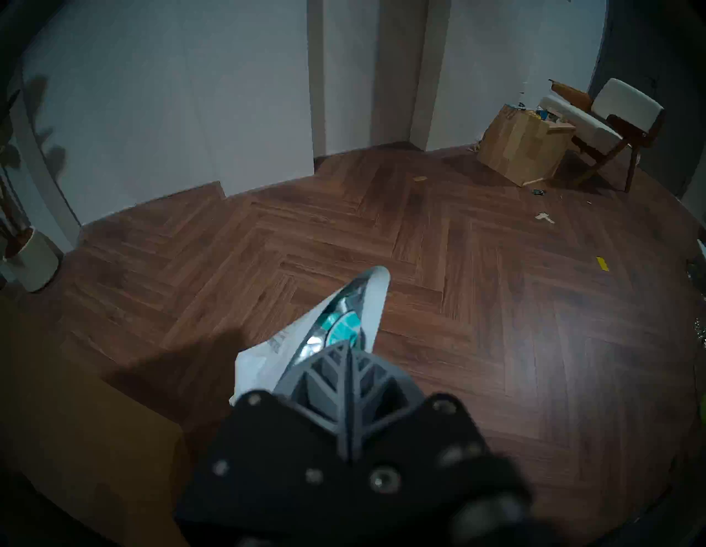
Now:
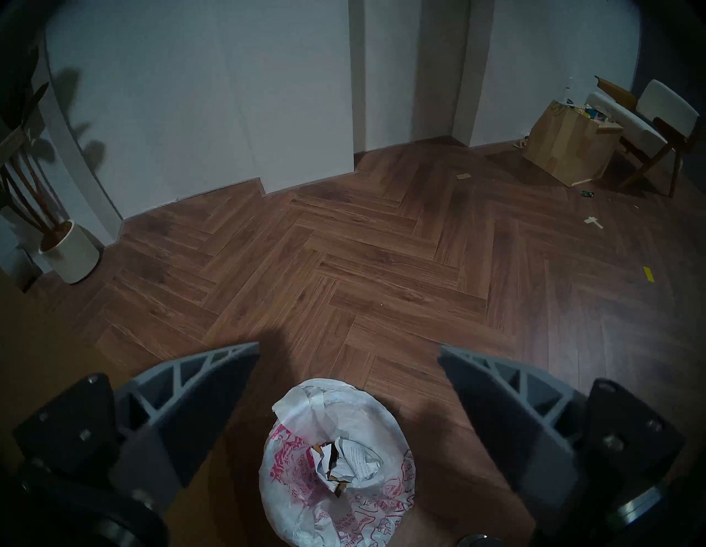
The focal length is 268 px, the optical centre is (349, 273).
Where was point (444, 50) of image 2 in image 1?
[400, 57]
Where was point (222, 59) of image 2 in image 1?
[182, 64]
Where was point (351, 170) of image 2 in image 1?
[311, 174]
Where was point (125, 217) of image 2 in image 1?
[83, 224]
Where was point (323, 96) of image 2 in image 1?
[282, 101]
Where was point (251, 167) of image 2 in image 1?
[210, 172]
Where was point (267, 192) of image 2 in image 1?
[227, 195]
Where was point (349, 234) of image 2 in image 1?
[309, 234]
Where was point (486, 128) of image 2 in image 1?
[442, 133]
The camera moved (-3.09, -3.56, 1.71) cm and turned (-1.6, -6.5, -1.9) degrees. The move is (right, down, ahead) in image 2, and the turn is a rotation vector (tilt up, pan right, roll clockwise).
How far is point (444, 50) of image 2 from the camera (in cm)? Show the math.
Same point in image 1: (400, 57)
Lens distortion: too large to triangulate
Depth ≈ 130.3 cm
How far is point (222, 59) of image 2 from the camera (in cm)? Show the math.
Same point in image 1: (182, 64)
Lens distortion: too large to triangulate
Depth ≈ 100.2 cm
